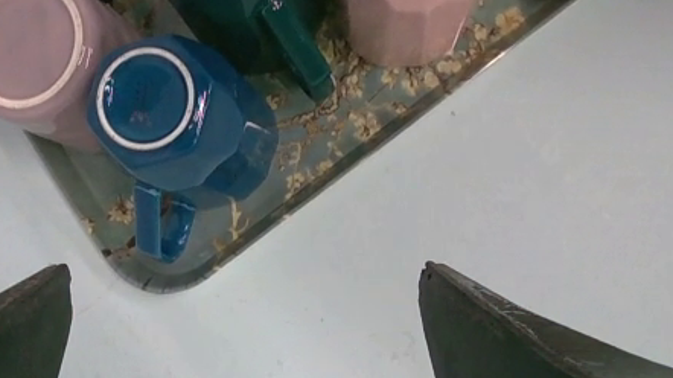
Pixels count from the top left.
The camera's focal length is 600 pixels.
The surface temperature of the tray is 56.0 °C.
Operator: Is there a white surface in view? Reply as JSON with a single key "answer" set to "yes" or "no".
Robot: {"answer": "yes"}
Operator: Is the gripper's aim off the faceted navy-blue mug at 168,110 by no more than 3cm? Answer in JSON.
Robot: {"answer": false}
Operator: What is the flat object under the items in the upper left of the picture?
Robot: It is a tray with a worn floral pattern.
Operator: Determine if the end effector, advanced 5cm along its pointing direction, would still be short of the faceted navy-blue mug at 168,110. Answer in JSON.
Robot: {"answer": true}
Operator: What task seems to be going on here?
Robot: Handling mugs on a tray
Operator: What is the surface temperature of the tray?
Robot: 56.0 °C
